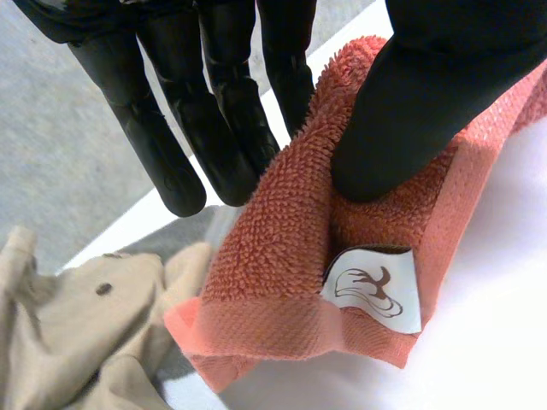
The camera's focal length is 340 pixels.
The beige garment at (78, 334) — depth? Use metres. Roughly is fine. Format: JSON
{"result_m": 0.29}
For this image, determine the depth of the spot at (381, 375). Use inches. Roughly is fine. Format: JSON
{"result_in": 9}
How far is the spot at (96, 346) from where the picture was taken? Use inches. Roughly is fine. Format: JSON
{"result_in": 11}
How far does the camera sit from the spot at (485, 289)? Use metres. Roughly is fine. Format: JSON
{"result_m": 0.23}
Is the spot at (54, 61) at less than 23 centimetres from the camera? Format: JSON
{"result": false}
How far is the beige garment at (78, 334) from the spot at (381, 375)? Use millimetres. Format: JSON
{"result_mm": 253}
